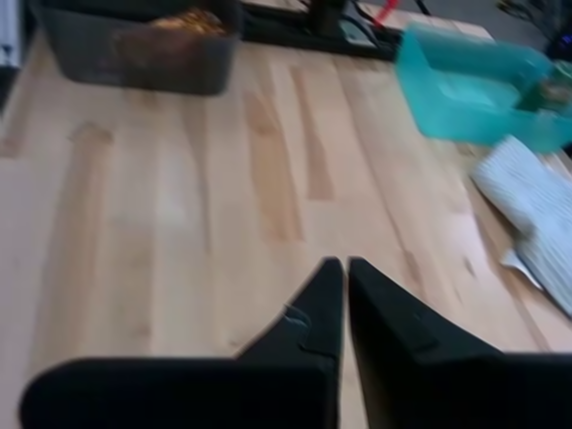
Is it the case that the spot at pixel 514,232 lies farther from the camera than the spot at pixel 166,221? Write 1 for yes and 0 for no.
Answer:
1
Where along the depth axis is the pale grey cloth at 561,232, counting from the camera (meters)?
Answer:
0.409 m
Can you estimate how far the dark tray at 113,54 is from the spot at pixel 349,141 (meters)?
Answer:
0.275 m
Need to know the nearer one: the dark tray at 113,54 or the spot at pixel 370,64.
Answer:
the dark tray at 113,54
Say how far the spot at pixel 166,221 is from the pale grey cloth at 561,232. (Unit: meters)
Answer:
0.421 m
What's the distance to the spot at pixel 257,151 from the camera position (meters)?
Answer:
0.430 m
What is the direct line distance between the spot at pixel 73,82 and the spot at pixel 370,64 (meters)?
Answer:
0.406 m
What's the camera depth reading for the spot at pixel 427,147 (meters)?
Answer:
0.499 m
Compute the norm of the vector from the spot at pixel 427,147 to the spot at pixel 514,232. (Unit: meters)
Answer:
0.152 m
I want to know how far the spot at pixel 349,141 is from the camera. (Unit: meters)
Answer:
0.473 m
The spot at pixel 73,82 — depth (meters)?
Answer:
0.435 m
